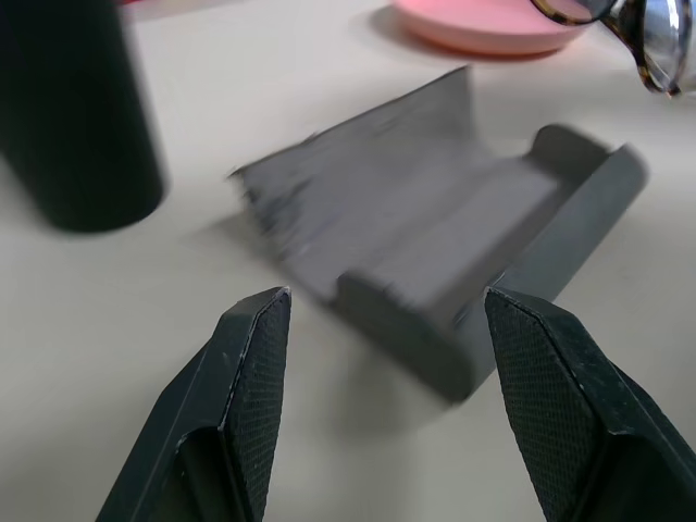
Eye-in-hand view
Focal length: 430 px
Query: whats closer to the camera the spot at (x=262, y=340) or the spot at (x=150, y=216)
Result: the spot at (x=262, y=340)
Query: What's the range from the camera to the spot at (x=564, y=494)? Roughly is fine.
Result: 7 centimetres
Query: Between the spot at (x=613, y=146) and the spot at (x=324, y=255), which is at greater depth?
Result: the spot at (x=613, y=146)
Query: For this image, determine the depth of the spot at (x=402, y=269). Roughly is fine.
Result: 18 centimetres
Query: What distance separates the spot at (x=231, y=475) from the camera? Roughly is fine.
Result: 6 centimetres
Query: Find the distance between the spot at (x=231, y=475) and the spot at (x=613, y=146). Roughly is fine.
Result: 28 centimetres
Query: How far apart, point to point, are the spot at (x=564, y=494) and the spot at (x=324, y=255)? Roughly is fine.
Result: 13 centimetres
